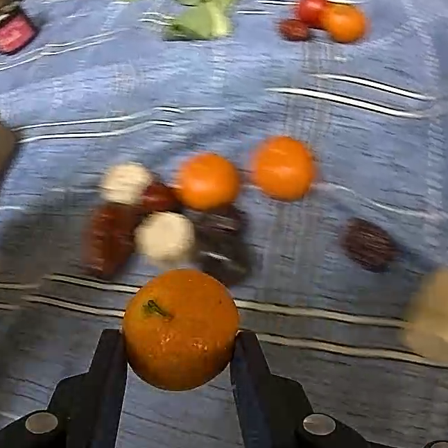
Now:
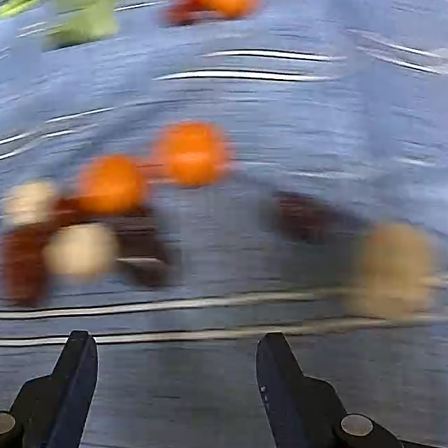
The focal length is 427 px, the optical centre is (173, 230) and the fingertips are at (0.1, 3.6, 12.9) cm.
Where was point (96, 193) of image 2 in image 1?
[190, 186]
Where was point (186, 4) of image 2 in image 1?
[300, 19]
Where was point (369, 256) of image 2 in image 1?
[425, 295]
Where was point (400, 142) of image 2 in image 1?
out of view
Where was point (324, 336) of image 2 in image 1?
[362, 360]
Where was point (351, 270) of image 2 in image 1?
[406, 305]
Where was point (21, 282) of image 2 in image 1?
[104, 255]
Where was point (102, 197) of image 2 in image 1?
[195, 191]
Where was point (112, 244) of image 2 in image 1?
[194, 237]
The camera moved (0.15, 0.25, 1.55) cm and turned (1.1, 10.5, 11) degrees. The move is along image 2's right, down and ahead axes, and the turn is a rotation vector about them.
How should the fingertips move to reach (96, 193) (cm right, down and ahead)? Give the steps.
Match in image 1: (190, 186)
Lens distortion: small
Without the rotation = (190, 186) rotated by (-1.1, -10.5, -11) degrees = (104, 199)
Shift in x = 104 - 96 = 8 px, too small to triangulate
Depth by eye ≈ 21.1 cm
Right of the camera = (x - centre x) · depth / focal length = (96 - 173) · 21.1 / 427 = -3.8 cm
Down from the camera = (y - centre y) · depth / focal length = (193 - 230) · 21.1 / 427 = -1.8 cm
From the fingertips = (right, down, depth) - fingertips = (-3.8, -1.8, 21.1) - (0.1, 3.6, 12.9) = (-3.9, -5.4, 8.2) cm
Between the fingers? no
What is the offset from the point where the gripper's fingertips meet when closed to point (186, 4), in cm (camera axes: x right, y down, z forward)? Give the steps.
Match in image 1: (300, 19)
Lens distortion: too large to triangulate
Depth by eye ≈ 28.9 cm
Right of the camera ≈ 1.0 cm
Down from the camera ≈ -17.0 cm
From the fingertips = (right, down, depth) - fingertips = (1.0, -17.0, 28.9) - (0.1, 3.6, 12.9) = (0.9, -20.6, 16.0) cm
Between the fingers? no
